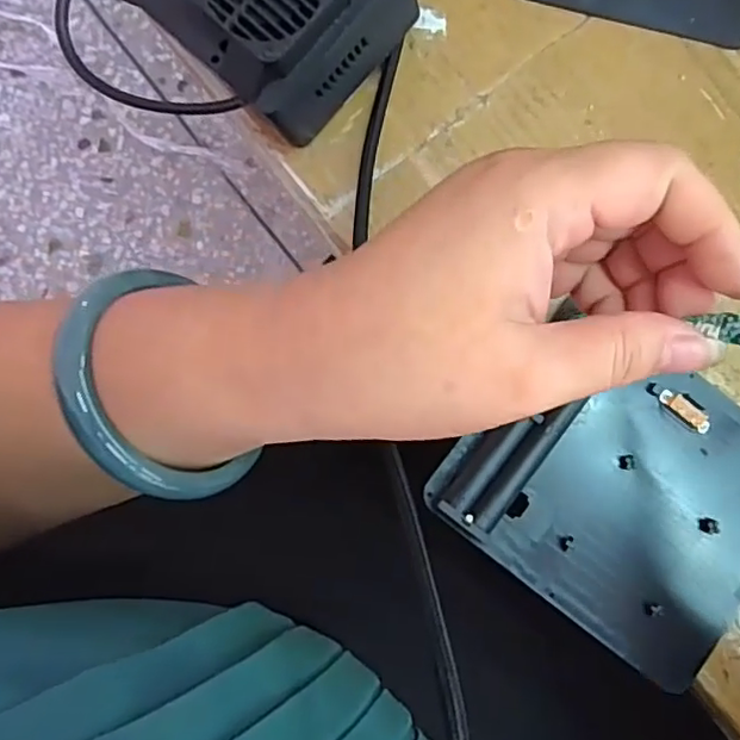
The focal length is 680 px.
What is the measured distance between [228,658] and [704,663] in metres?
0.20

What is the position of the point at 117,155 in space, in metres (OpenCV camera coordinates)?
(-0.355, -0.318, 1.064)

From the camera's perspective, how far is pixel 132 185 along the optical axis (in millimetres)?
1060

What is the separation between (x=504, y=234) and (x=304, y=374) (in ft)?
0.20

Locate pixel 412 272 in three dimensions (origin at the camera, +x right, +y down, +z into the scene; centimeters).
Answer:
(1.2, -2.4, 16.2)

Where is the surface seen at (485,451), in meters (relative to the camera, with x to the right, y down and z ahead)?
(0.048, 0.031, 0.266)

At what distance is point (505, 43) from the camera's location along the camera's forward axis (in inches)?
11.14

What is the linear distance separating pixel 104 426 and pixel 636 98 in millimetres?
243

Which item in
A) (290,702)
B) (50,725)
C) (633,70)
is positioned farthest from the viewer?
(633,70)

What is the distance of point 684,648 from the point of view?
26.6 cm

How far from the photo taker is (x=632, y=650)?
0.27 meters

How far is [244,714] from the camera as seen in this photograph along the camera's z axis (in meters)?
0.18

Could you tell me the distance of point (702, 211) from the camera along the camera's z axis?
165mm

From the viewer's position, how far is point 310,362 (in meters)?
0.17

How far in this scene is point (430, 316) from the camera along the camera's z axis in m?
0.16

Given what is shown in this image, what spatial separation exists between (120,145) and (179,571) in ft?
2.80

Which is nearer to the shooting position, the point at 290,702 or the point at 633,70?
the point at 290,702

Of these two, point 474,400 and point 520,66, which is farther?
point 520,66

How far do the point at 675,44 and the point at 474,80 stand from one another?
0.09 metres

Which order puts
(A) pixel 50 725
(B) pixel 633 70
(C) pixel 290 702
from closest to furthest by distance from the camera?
(A) pixel 50 725, (C) pixel 290 702, (B) pixel 633 70

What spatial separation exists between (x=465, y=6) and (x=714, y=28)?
0.11m

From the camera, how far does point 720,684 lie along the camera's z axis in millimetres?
266

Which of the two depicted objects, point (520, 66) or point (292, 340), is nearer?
point (292, 340)
